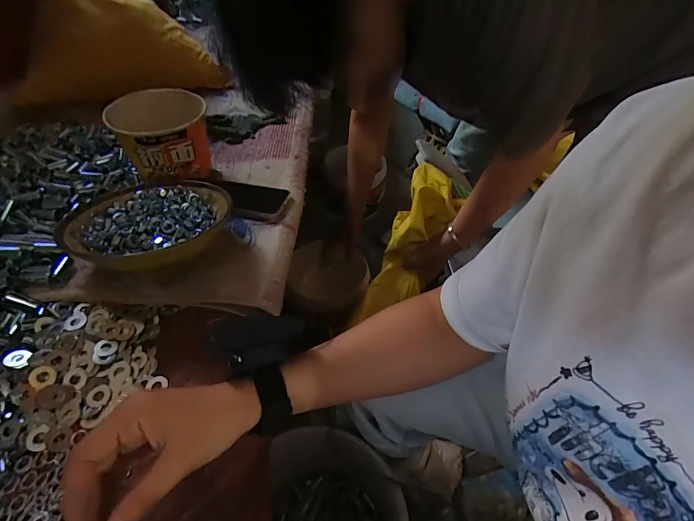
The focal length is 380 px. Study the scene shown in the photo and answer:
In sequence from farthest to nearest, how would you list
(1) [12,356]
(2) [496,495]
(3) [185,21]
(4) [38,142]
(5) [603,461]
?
(3) [185,21] → (2) [496,495] → (4) [38,142] → (1) [12,356] → (5) [603,461]

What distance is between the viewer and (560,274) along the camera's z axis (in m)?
0.24

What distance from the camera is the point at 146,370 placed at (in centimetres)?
39.1

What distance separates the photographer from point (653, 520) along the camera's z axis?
0.706 ft

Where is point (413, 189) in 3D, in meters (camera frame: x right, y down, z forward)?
(0.118, -0.127, 0.676)

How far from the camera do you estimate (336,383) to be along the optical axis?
1.006 feet

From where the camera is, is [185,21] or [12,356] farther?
[185,21]

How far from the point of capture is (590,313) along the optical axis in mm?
223

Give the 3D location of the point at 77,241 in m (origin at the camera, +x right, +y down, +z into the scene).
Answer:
(-0.311, -0.022, 0.442)

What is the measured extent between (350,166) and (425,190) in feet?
0.96

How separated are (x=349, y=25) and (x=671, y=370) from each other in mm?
398

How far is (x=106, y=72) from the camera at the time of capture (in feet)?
2.83

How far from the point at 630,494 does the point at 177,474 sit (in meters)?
0.28

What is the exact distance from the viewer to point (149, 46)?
2.722 feet

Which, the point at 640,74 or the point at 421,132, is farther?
the point at 421,132

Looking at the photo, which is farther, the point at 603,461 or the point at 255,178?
the point at 255,178

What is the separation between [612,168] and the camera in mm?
208

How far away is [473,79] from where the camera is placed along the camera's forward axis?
1.509ft

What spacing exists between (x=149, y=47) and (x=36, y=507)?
33.95 inches

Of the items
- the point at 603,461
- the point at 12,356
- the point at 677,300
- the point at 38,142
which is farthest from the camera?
the point at 38,142

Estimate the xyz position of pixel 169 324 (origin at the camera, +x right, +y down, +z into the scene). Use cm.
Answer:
(-20.4, 7.4, 43.6)

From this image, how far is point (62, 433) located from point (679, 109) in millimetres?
510

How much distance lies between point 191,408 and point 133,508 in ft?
0.20
